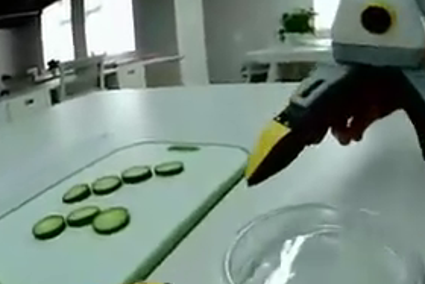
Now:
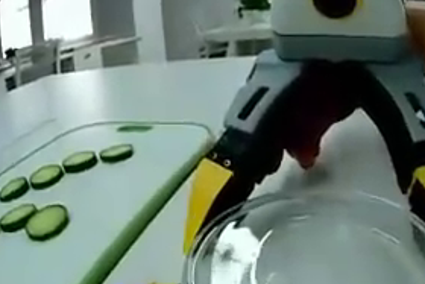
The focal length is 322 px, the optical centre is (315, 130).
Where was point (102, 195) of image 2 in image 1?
[158, 201]
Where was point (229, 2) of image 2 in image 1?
[271, 23]
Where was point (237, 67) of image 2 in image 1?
[278, 91]
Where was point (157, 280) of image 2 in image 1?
[203, 264]
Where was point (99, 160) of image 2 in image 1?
[153, 173]
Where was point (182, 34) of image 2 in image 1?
[225, 53]
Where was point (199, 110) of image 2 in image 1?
[241, 132]
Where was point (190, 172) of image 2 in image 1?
[233, 186]
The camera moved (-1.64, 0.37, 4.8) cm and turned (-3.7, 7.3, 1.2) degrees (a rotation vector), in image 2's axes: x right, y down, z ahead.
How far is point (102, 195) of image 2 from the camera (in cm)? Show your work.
In image 1: (158, 201)
Lens distortion: too large to triangulate
Estimated depth ≈ 17.9 cm
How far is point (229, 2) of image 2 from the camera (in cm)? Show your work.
In image 1: (271, 23)
Lens distortion: too large to triangulate
Estimated depth ≈ 456.1 cm
